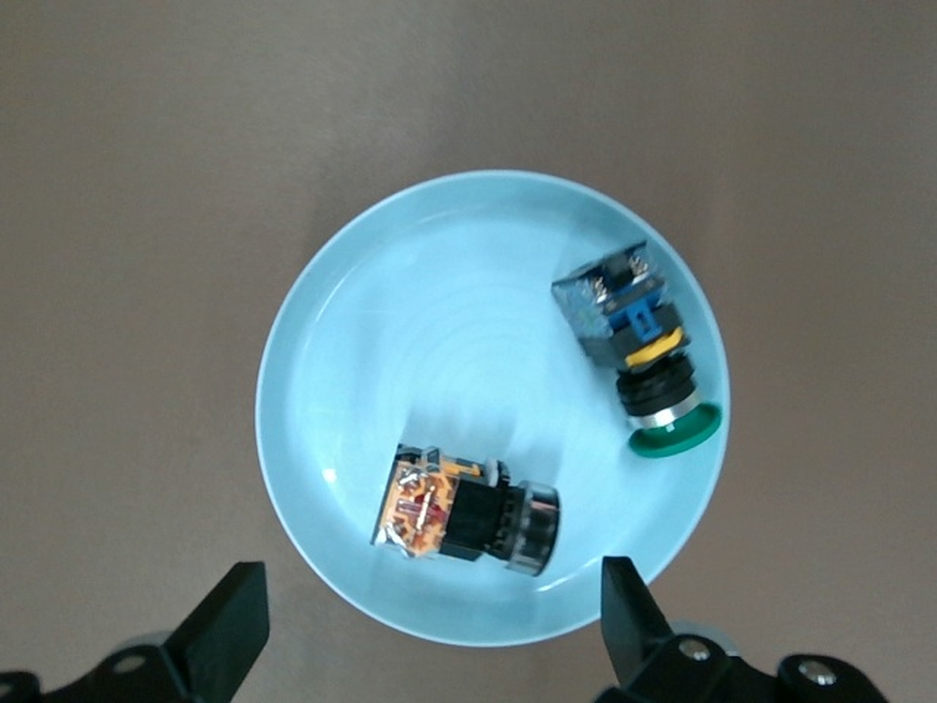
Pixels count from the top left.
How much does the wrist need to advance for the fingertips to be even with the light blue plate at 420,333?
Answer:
Moving straight along its axis, the tool tip reaches the level of the light blue plate at 420,333 after 7.1 cm.
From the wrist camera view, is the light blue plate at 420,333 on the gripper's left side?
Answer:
yes
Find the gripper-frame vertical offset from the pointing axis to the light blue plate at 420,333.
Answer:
The gripper's vertical error to the light blue plate at 420,333, expressed in its own frame, is 6.6 cm up.
